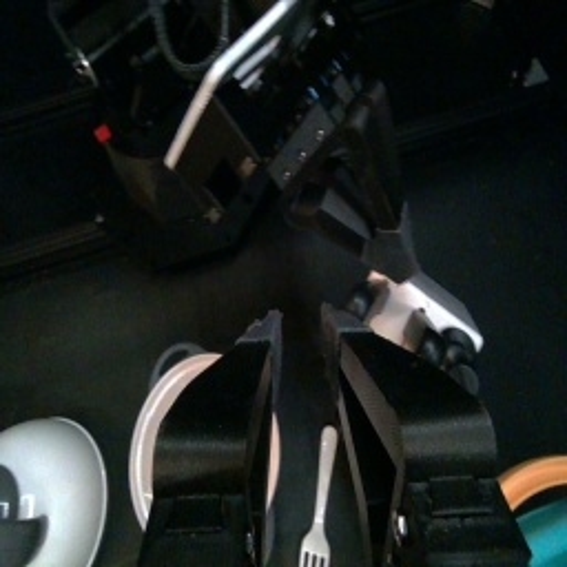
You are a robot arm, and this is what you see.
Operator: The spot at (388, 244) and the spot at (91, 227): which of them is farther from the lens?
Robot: the spot at (91, 227)
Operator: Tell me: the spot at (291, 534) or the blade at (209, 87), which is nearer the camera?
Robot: the blade at (209, 87)
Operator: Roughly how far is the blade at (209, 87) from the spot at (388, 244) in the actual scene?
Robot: 4.3 in
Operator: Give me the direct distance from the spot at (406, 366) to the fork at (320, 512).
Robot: 9.5 in
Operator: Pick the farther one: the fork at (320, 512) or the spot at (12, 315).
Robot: the spot at (12, 315)
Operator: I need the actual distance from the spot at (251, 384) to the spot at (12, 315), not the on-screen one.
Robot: 16.3 in
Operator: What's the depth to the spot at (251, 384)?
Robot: 3.6 in
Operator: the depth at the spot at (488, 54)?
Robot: 18.7 in
